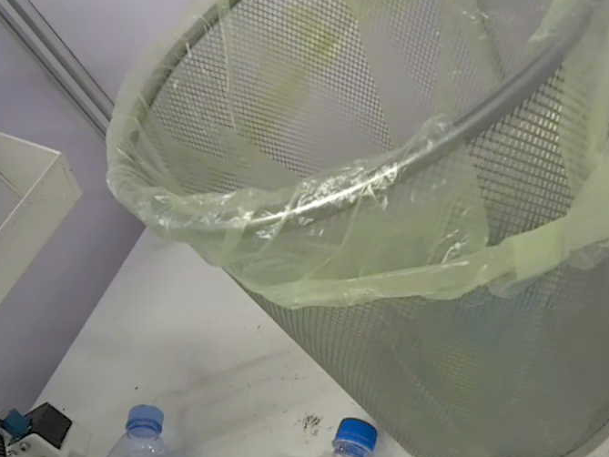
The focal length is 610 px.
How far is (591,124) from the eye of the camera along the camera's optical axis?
0.22m

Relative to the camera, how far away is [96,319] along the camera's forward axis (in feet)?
2.67

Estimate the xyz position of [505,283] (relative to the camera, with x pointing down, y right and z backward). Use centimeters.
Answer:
(1.9, 7.4, -21.5)

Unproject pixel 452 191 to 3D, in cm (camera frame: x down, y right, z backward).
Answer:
(-1.1, 5.3, -21.1)

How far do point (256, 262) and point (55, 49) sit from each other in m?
0.70

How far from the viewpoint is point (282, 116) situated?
17.29 inches

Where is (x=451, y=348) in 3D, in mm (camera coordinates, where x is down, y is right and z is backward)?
(55, 72, -286)

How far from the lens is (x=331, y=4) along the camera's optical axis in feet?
1.39

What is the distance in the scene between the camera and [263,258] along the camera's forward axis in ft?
0.77

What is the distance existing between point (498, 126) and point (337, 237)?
6.5 centimetres

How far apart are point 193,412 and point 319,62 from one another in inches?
13.54

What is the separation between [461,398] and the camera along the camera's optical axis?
1.043 ft

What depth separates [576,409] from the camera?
1.130ft

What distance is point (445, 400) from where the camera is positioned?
12.62 inches

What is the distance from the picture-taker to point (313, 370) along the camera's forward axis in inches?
21.92

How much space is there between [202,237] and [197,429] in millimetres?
391
